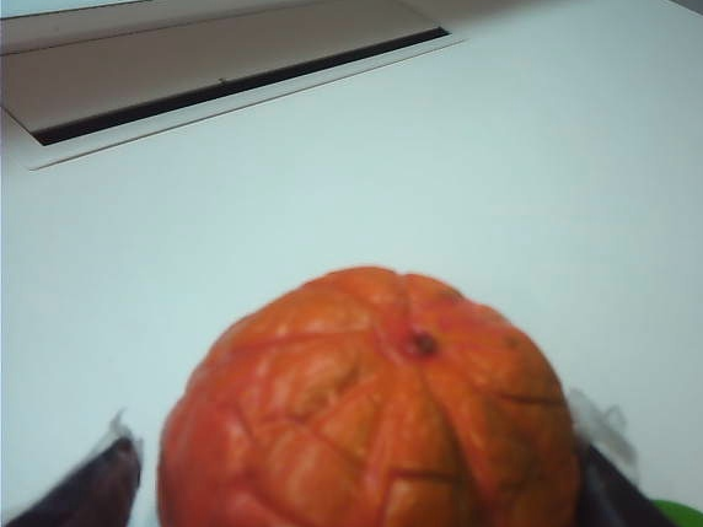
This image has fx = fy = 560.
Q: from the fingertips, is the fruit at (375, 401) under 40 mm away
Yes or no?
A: yes
